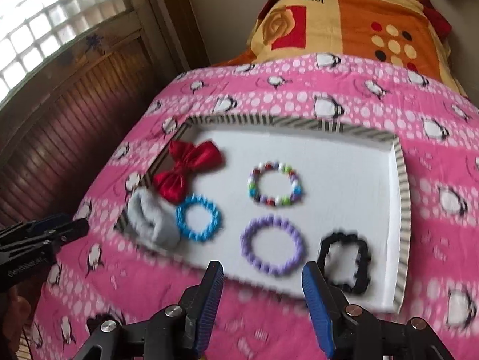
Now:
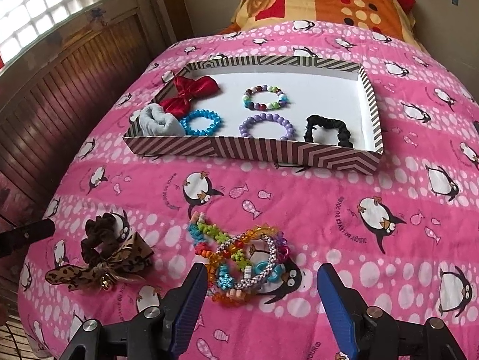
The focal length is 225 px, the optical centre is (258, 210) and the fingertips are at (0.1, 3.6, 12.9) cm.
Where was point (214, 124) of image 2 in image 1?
[212, 224]
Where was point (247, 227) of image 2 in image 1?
out of view
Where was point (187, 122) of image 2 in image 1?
[183, 212]
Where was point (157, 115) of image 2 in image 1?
[146, 211]
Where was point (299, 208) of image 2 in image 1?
[295, 354]
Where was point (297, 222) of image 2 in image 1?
out of view
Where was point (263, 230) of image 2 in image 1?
out of view
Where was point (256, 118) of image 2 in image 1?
[261, 223]
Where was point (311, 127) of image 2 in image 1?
[325, 252]
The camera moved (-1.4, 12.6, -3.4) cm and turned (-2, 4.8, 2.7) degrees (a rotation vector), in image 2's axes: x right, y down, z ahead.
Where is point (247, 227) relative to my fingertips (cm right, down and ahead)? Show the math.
Match in image 1: out of view, so can't triangulate
Depth ≈ 21.0 cm
Right of the camera = (x - centre x) · depth / focal length = (247 - 258) · 21.0 / 225 = -1.0 cm
Down from the camera = (y - centre y) · depth / focal length = (227 - 210) · 21.0 / 225 = 1.6 cm
Offset = (right, down, depth) - fingertips = (-1.0, 1.6, 21.0) - (0.1, 3.6, 12.9) = (-1.1, -2.0, 8.1) cm
Is that point where the fingertips would close? no
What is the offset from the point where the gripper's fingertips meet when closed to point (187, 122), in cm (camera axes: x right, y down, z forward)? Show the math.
Match in image 1: (183, 212)
Lens distortion: too large to triangulate
Depth ≈ 29.9 cm
Right of the camera ≈ -10.5 cm
Down from the camera ≈ -12.9 cm
Offset = (right, down, depth) - fingertips = (-10.5, -12.9, 29.9) - (0.1, 3.6, 12.9) = (-10.6, -16.5, 17.0) cm
Is that point where the fingertips would close? no
